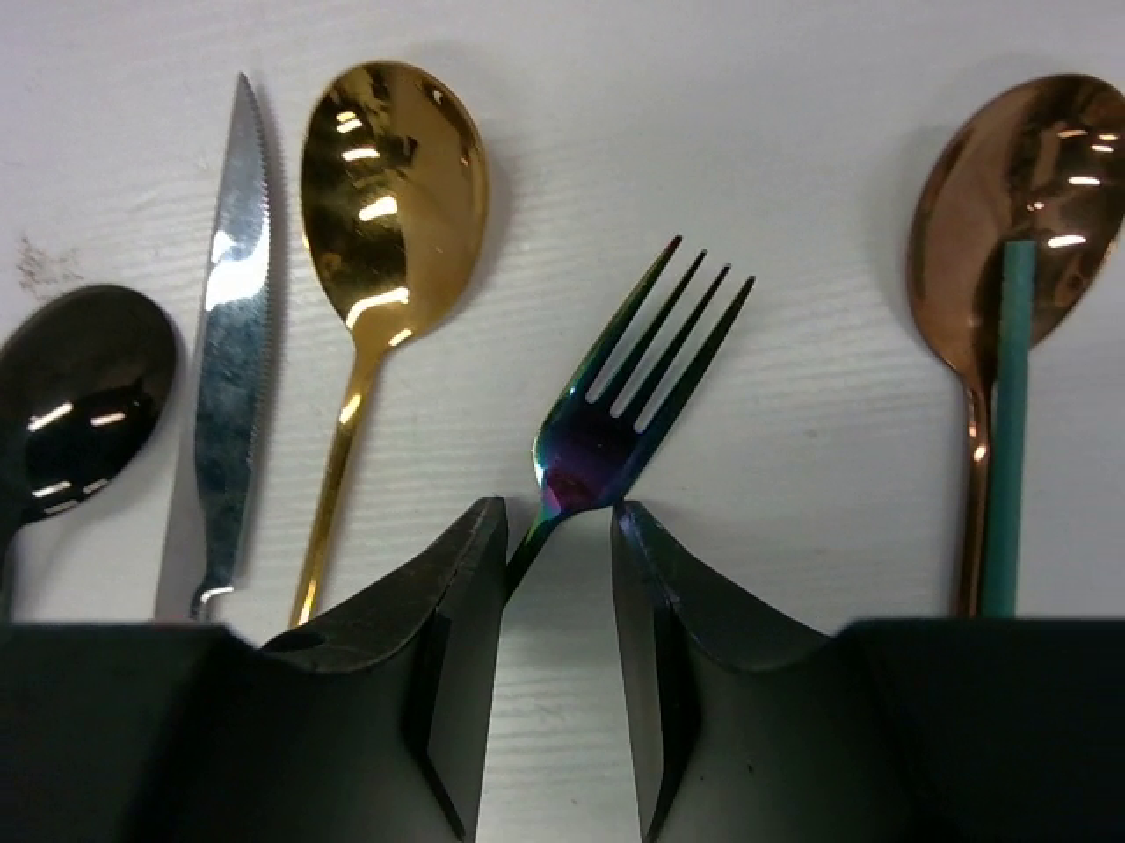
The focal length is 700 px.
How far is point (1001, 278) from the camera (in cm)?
13.1
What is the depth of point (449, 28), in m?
0.145
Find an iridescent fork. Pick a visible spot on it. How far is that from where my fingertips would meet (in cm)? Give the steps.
Where the fingertips would meet: at (556, 515), depth ≈ 14.9 cm
Iridescent fork: at (591, 452), depth ≈ 14.8 cm
Forward = object depth - fingertip depth = 14.8 - 14.9 = -0.1 cm
Right of the fingertips ≈ 0.7 cm
Down from the fingertips ≈ -1.4 cm
Distance = √(forward² + right² + down²) = √((-0.1)² + 0.7² + (-1.4)²) = 1.6 cm
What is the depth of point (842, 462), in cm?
14.7
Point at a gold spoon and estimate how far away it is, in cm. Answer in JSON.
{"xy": [392, 167], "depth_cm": 12.6}
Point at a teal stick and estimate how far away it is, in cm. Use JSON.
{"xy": [1016, 299], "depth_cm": 13.4}
